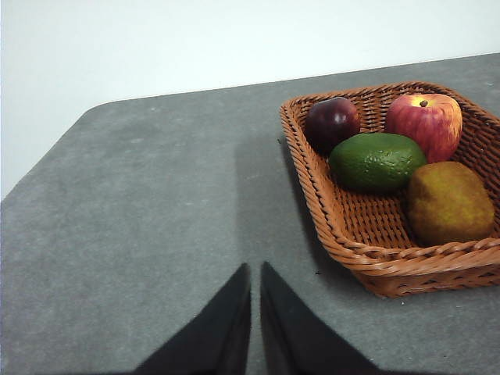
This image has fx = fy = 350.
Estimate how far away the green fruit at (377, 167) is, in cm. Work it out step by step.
True size ≈ 5.5 cm
Endpoints: (377, 133), (377, 192)
Size in pixels = 192 - 133 = 59 px
Distance = focal length * true size / size in pixels = 350 * 5.5 / 59 = 32.6 cm
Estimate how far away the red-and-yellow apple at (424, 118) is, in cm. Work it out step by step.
True size ≈ 7.0 cm
Endpoints: (396, 98), (458, 142)
Size in pixels = sqrt((458 - 396)^2 + (142 - 98)^2) = 76 px
Distance = focal length * true size / size in pixels = 350 * 7.0 / 76 = 32.2 cm
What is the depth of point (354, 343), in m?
0.225
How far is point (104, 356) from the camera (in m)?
0.236
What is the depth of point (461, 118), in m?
0.329
